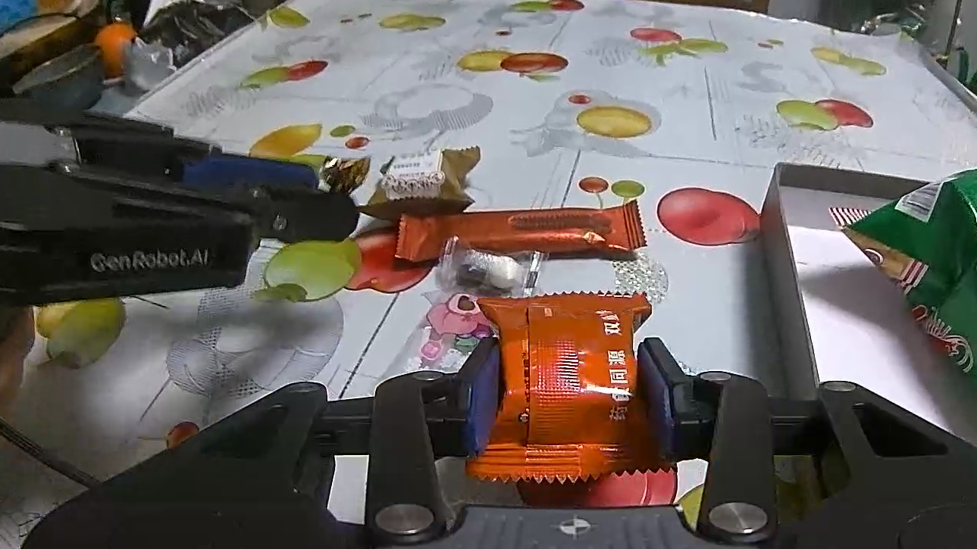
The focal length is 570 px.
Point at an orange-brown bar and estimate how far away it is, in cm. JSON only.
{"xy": [520, 231], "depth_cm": 27.5}
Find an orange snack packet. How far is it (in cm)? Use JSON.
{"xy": [573, 378], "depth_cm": 13.1}
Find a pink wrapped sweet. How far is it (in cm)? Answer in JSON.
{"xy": [447, 325], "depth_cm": 23.5}
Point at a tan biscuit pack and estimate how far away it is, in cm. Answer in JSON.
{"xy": [422, 178], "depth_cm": 28.5}
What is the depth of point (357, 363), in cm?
21.8
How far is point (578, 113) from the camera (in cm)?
41.6
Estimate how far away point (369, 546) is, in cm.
5.0
